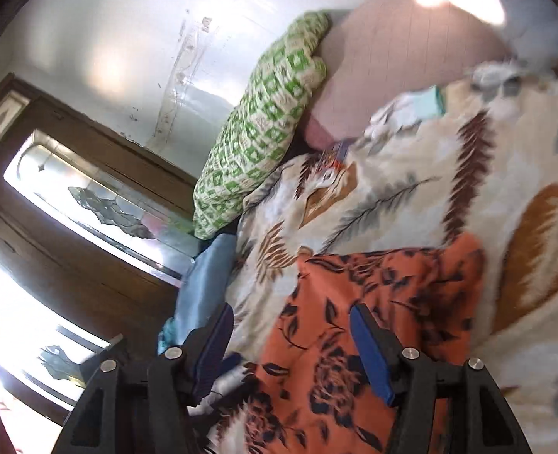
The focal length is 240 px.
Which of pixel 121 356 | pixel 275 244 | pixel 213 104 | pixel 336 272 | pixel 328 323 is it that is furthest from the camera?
pixel 213 104

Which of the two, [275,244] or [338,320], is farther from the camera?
[275,244]

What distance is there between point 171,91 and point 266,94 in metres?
0.712

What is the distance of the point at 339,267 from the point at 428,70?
36.8 centimetres

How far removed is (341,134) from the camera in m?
0.479

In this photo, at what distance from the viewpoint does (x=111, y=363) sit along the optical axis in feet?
0.197

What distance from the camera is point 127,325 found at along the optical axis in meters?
0.881

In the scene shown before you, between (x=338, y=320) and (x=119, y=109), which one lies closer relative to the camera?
(x=338, y=320)

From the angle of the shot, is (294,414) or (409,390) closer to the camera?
(409,390)

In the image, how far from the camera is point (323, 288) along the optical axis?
0.251 metres

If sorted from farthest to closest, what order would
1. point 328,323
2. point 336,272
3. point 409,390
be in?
point 336,272, point 328,323, point 409,390

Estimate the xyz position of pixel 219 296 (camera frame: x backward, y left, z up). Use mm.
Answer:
(-583, 155, -177)

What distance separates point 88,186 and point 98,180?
0.066m

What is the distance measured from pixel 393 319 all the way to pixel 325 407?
0.310 feet

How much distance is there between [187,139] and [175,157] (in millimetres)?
150

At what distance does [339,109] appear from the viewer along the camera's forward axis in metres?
0.437

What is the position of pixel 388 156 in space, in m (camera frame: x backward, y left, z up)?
(-0.347, -0.178, 0.117)

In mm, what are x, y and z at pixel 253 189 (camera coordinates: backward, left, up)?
(-647, 71, 104)

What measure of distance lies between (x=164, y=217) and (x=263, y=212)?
76.4cm

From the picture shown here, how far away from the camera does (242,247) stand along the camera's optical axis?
647mm

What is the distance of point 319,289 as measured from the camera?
25.6 centimetres

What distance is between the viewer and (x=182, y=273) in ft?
3.722

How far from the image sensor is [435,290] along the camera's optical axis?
14.3 cm
